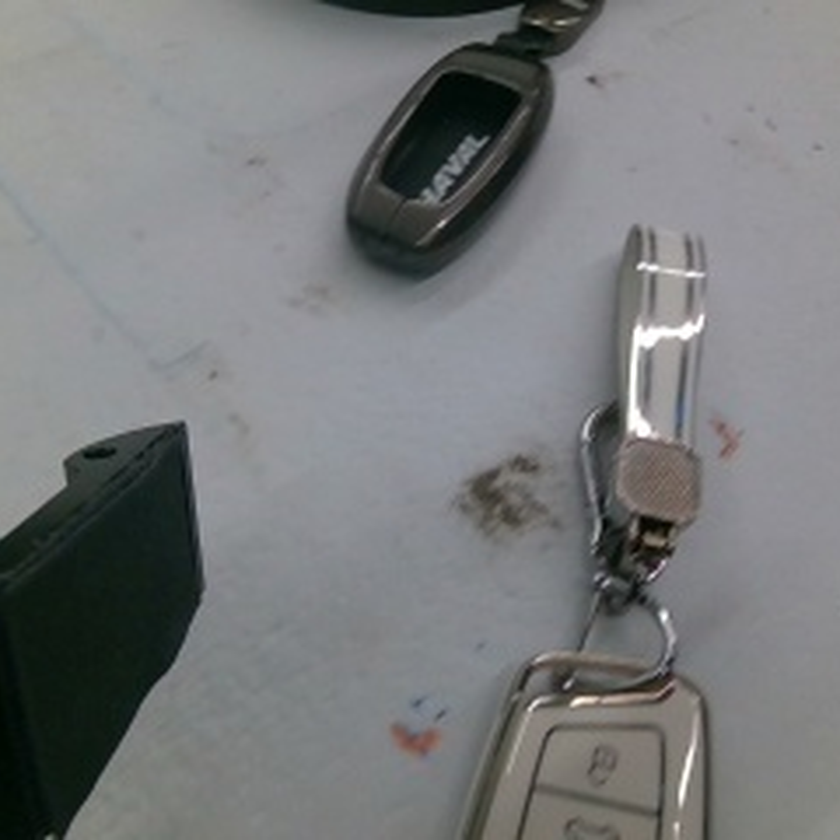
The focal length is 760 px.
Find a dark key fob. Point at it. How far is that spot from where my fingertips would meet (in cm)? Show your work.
Where the fingertips would meet: at (520, 470), depth ≈ 11.4 cm
Dark key fob: at (463, 131), depth ≈ 20.9 cm
Forward = object depth - fingertip depth = 20.9 - 11.4 = 9.5 cm
Right of the fingertips ≈ -0.7 cm
Down from the fingertips ≈ -8.7 cm
Total distance = √(forward² + right² + down²) = √(9.5² + (-0.7)² + (-8.7)²) = 12.9 cm
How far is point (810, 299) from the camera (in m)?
0.205
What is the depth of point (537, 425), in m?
0.179
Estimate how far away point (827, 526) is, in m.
0.169
